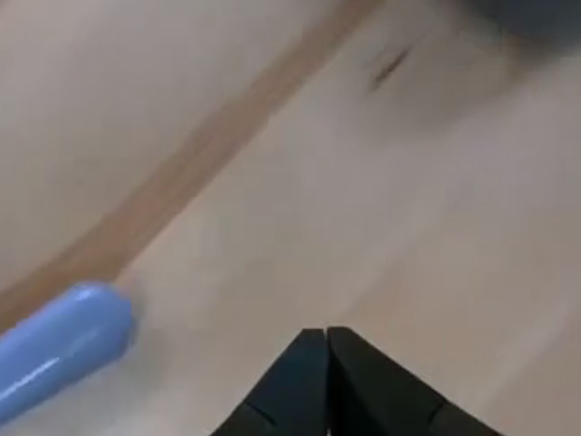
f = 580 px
Q: Can you tell how far the spot at pixel x=210, y=84 is from the camera, in mm? A rough figure will do. Say it as you would aloud.
A: One hundred twenty-five millimetres
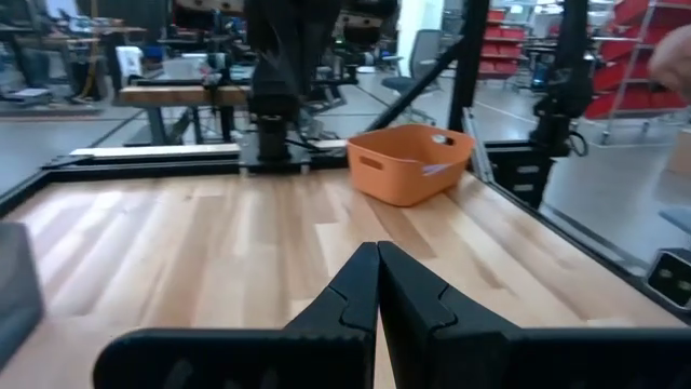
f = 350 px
Q: Can you tell how far the spot at pixel x=274, y=29 is from the camera, in mm? A rough figure will do. Say it as you would aloud.
A: Two hundred fifty-eight millimetres
